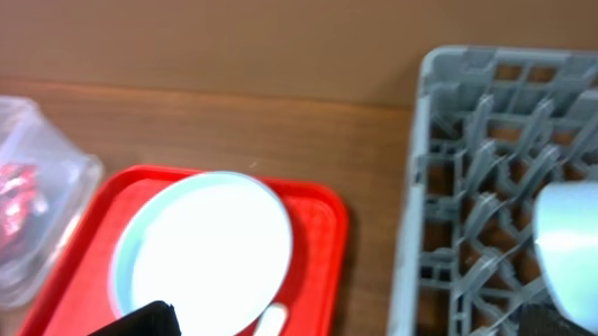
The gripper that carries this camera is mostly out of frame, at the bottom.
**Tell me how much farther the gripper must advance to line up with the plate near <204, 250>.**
~248 mm.

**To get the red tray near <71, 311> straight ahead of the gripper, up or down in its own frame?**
Down.

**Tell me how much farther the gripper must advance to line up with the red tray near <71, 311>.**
~209 mm.

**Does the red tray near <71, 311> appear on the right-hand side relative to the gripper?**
No.

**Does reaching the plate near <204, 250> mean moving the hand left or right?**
Left.

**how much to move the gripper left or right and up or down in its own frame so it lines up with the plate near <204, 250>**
151 mm to the left and 148 mm down.

